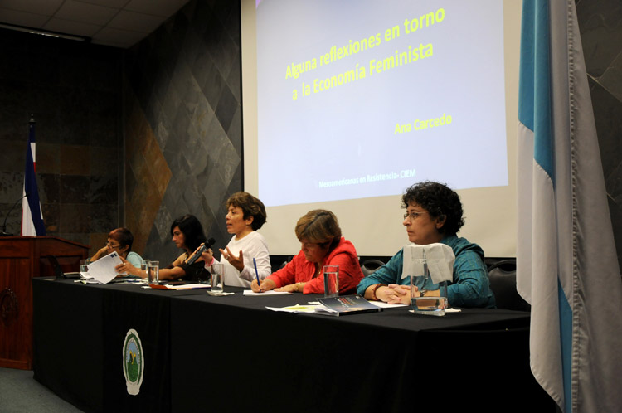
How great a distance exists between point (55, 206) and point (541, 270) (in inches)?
250

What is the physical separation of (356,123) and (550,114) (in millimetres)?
2425

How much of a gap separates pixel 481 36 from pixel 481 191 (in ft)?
2.70

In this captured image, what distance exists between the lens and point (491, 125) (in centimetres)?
307

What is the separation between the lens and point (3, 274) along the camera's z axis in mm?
4453

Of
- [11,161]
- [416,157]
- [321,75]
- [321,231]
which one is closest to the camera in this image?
[321,231]

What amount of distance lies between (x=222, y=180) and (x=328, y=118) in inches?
66.0

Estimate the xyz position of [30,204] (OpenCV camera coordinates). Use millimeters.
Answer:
(-2638, -19, 5527)

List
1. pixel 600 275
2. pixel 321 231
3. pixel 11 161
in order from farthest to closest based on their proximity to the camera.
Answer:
pixel 11 161 > pixel 321 231 > pixel 600 275

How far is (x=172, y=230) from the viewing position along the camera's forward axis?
4.16 meters

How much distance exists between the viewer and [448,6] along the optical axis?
3307 millimetres

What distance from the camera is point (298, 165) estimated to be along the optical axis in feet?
14.6

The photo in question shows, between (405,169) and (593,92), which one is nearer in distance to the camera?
(593,92)

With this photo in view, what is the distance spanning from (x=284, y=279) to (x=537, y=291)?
5.77ft

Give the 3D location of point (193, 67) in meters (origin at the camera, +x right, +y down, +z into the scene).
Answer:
(-1.19, -1.41, 5.97)

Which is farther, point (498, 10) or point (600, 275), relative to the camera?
point (498, 10)

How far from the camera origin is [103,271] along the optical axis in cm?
321

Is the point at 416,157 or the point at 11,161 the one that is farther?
the point at 11,161

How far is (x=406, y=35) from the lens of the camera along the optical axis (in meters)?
3.57

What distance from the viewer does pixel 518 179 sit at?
1.64 m

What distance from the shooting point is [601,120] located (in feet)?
8.75

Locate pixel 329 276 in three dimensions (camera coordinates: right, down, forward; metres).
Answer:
(0.07, 0.25, 2.06)

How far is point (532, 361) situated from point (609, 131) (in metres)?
1.56
